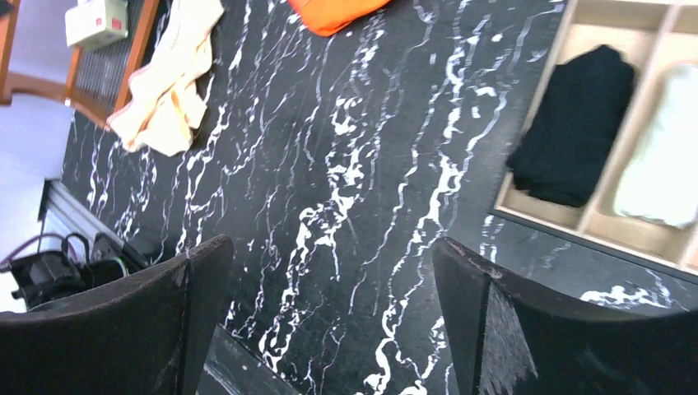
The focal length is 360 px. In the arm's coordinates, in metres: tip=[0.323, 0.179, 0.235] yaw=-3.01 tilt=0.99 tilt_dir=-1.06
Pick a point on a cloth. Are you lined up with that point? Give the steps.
Cloth: at (556, 162)
Spot straight below the gripper: (452, 221)
Error right in the picture ≈ 0.087 m
Error up in the picture ≈ 0.044 m
Picture right, in the arm's axes = (cos(yaw), sin(yaw)) = (cos(-3.01), sin(-3.01)) = (-0.991, -0.131)
Picture up, in the arm's axes = (-sin(yaw), cos(yaw)) = (0.131, -0.991)
Move = error right × picture right + error up × picture up = 0.087 × (-0.991, -0.131) + 0.044 × (0.131, -0.991) = (-0.080, -0.055) m
Goal = tip + move = (0.323, 0.179) + (-0.080, -0.055) = (0.243, 0.124) m
Distance to move = √((-0.080)² + (-0.055)²) = 0.097 m
Lined up (within 0.02 m)? 0.097 ≥ 0.02, so no
